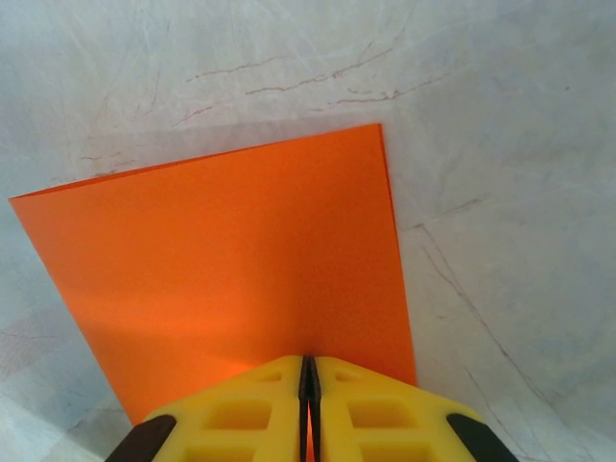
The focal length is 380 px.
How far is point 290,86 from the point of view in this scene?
0.071 metres

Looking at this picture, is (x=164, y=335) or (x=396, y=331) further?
(x=164, y=335)

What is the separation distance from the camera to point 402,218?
2.79 inches

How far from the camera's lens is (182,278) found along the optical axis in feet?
0.305

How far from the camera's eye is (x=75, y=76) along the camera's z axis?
92mm

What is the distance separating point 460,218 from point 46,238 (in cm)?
10.6

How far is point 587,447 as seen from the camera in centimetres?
7.1

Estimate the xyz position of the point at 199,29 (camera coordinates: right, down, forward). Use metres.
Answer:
(-0.020, -0.040, 0.074)

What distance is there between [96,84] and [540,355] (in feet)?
0.367

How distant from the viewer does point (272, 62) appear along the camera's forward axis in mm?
71

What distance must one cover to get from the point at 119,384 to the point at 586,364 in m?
0.125

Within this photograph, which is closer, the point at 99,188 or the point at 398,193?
the point at 398,193

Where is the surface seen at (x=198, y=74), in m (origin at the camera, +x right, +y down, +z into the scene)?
(-0.022, -0.033, 0.078)

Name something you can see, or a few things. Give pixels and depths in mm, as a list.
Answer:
- pale marbled counter [500,116]: 59 mm
- paper plane [231,259]: 86 mm

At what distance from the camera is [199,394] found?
7.0cm

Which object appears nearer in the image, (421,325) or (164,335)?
(421,325)

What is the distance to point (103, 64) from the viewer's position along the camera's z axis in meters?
0.087
